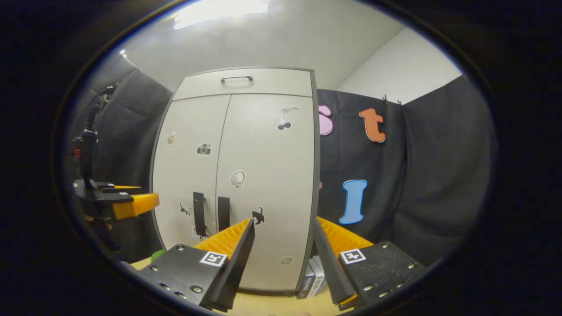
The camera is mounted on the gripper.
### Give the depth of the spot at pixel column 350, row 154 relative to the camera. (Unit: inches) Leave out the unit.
28.8

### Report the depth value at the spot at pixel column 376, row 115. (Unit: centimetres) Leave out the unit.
75.0

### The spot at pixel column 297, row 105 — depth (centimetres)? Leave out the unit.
38.9

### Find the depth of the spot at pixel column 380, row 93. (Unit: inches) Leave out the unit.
43.5

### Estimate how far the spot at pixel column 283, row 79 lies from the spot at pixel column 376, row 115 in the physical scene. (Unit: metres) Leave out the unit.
0.721

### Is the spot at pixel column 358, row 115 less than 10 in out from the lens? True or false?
false

